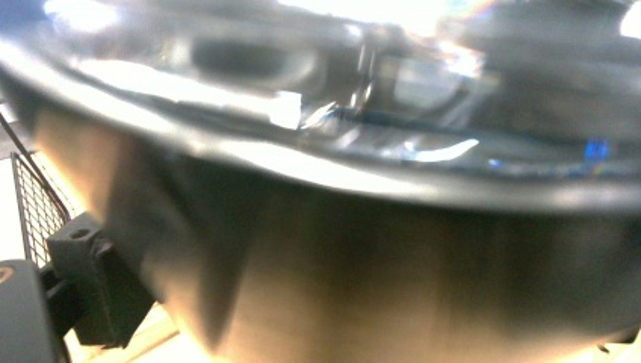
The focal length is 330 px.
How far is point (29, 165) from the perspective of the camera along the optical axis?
271 mm

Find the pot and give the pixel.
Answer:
[393, 256]
